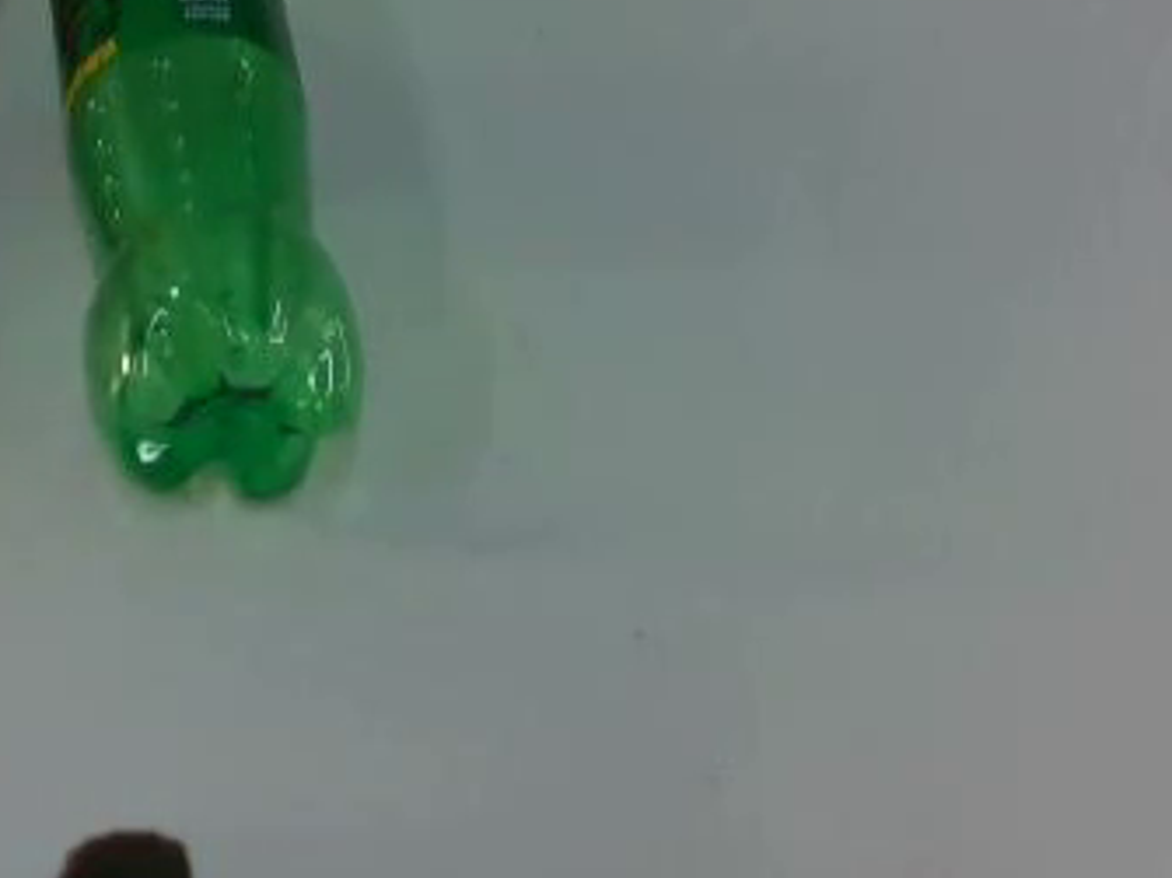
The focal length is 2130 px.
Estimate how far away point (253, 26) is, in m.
0.51
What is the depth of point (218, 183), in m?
0.48
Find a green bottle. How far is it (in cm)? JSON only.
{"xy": [225, 351], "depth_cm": 45.7}
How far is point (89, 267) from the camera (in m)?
0.54
